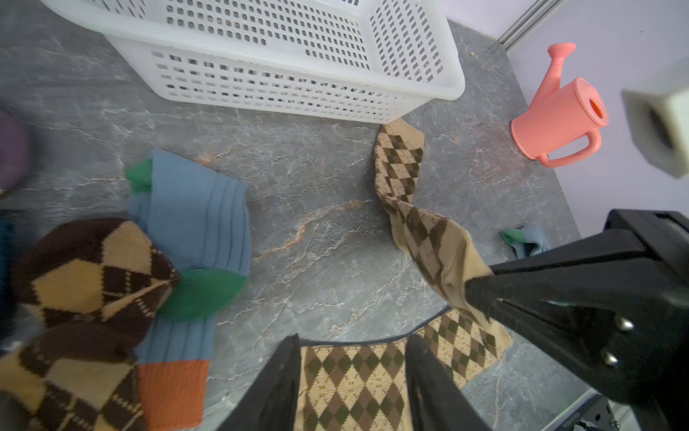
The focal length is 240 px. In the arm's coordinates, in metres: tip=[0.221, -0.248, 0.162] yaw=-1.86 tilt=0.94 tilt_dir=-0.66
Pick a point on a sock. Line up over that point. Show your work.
Sock: at (92, 280)
Going straight down, the gripper lands at: (275, 332)
Offset right in the image ~ -0.132 m
Offset up in the image ~ 0.034 m
Image right, in the arm's axes = (cos(yaw), sin(yaw)) = (cos(-1.86), sin(-1.86)) = (-0.285, -0.958)
Image up, in the arm's axes = (-sin(yaw), cos(yaw)) = (0.958, -0.285)
Move = offset right * image right + offset up * image up = -0.132 * (-0.285, -0.958) + 0.034 * (0.958, -0.285) = (0.070, 0.117) m
Target = tip + move = (0.221, -0.248) + (0.070, 0.117) = (0.291, -0.131) m
Length of the move = sqrt(0.070**2 + 0.117**2) = 0.136 m
Lined up before moving (within 0.02 m)? 0.136 >= 0.02, so no
